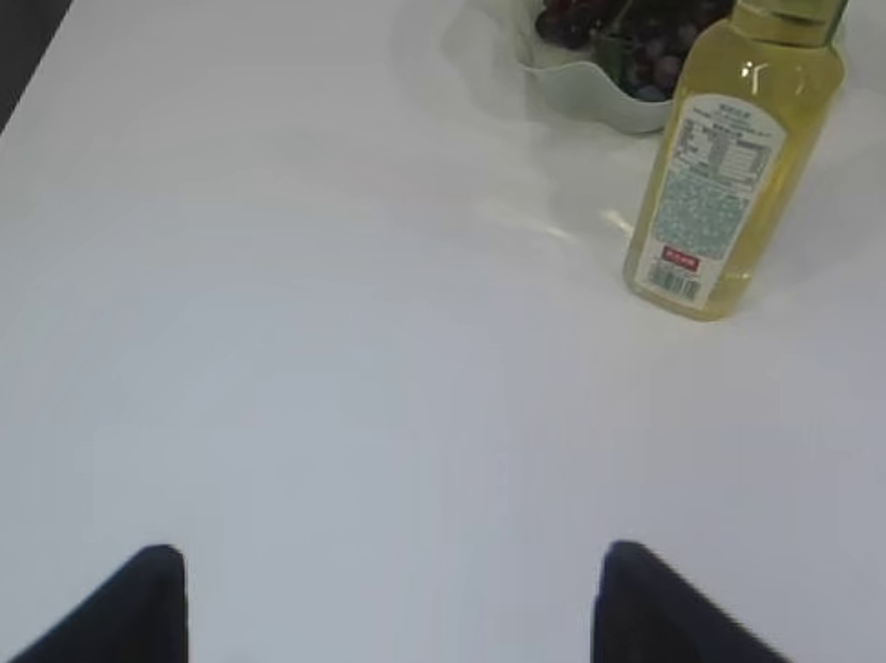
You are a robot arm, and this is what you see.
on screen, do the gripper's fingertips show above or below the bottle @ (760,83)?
In the photo, the gripper's fingertips are below the bottle @ (760,83).
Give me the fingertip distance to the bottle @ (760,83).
Around 30.3 centimetres, I'd say.
